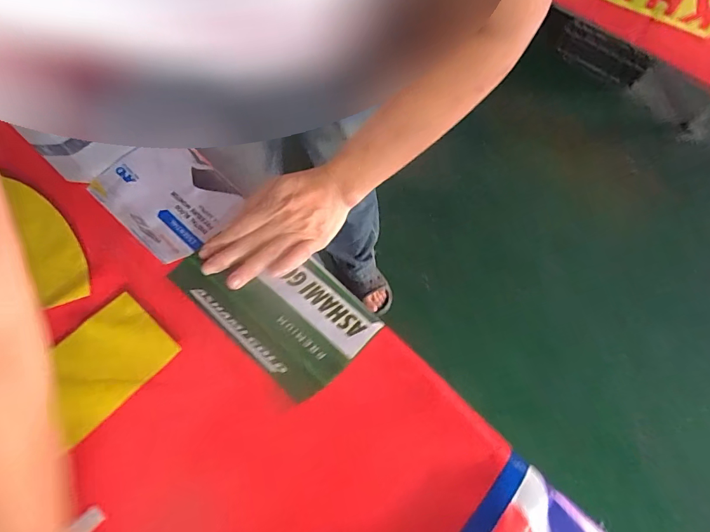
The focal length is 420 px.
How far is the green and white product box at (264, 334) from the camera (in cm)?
37.3
